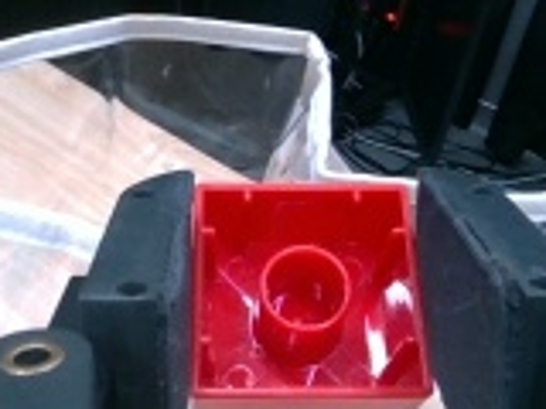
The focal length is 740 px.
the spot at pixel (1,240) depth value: 7.9 in
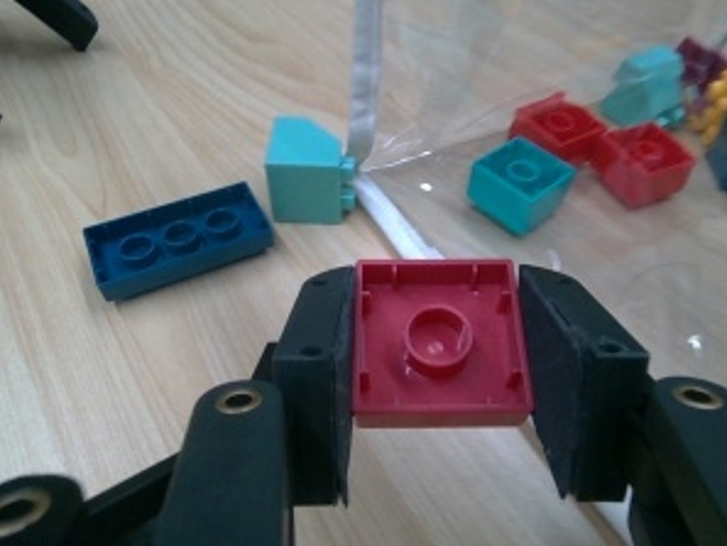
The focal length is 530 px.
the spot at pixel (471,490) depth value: 6.1 in
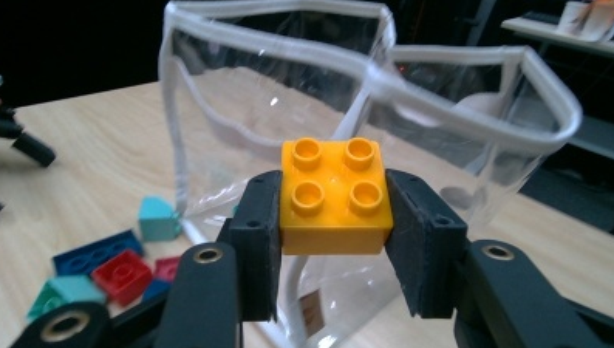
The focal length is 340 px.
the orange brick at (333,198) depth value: 3.9 in
